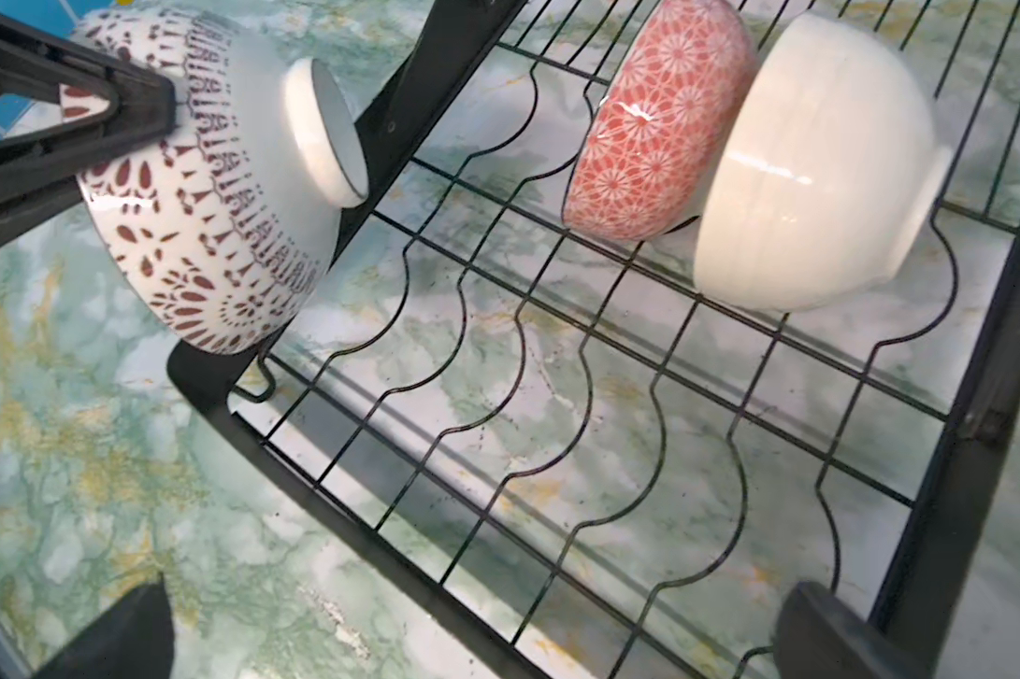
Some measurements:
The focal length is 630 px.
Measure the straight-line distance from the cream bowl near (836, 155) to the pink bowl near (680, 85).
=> 5.8 cm
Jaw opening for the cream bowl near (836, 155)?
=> 7.5 cm
